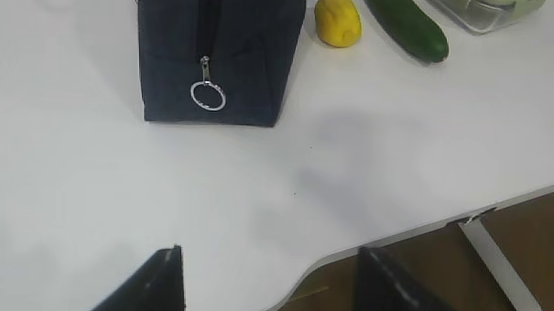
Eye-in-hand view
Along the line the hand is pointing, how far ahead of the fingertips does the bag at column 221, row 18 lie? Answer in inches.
10.6 inches ahead.
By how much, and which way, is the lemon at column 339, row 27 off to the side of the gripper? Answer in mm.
Roughly 84 millimeters right.
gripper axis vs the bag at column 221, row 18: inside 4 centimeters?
No.
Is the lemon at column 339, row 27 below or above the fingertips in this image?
In the image, the lemon at column 339, row 27 is above the fingertips.
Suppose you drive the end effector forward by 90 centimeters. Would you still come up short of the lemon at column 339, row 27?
No.
